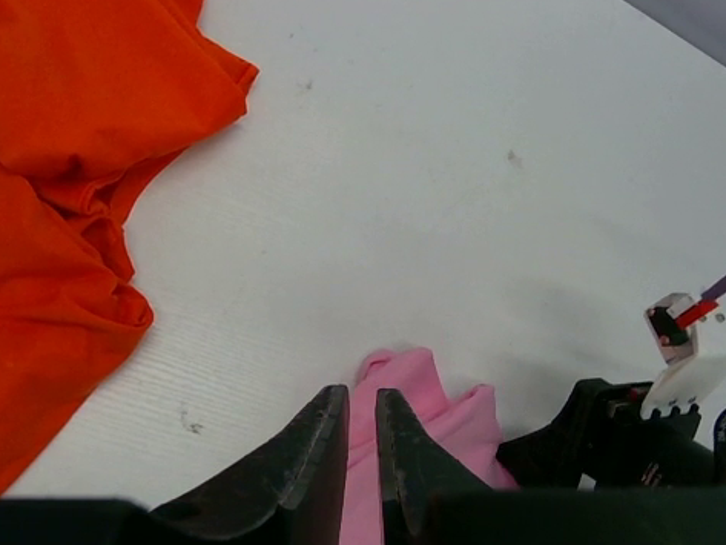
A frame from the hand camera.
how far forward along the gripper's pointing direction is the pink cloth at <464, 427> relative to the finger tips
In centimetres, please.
The pink cloth at <464, 427> is 14.1 centimetres ahead.
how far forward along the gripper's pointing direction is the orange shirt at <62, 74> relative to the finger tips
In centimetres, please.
The orange shirt at <62, 74> is 24.8 centimetres ahead.
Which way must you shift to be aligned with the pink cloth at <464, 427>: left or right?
Pretty sure it's right.
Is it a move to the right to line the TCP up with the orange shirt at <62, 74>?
no
